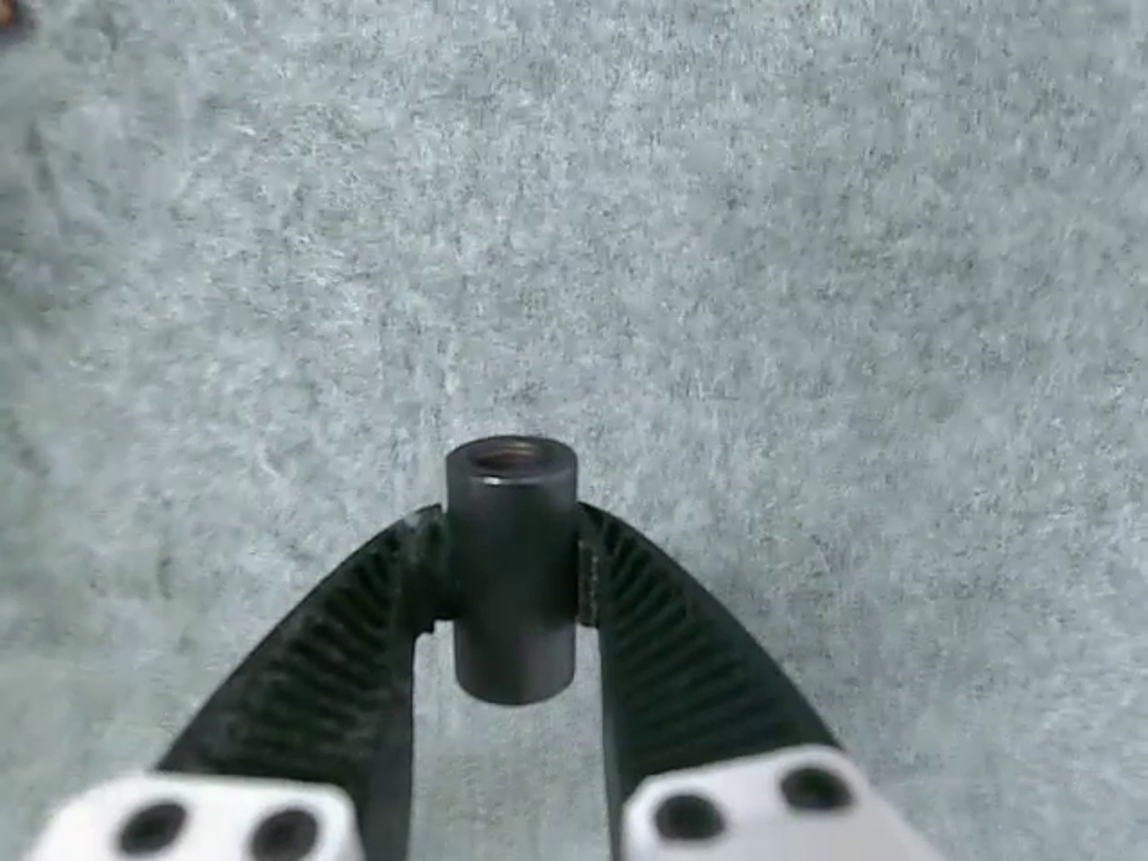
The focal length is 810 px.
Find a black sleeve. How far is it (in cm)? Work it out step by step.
Position in the image: (510, 571)
Endpoints: (513, 436), (513, 705)
Size in pixels = 705 - 436 = 269 px
Real size ≈ 4.4 cm
Distance from the camera = focal length * real size / size in pixels = 810 * 4.4 / 269 = 13.2 cm
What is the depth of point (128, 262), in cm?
20.1
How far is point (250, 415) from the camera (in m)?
0.212
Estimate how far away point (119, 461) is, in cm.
21.1
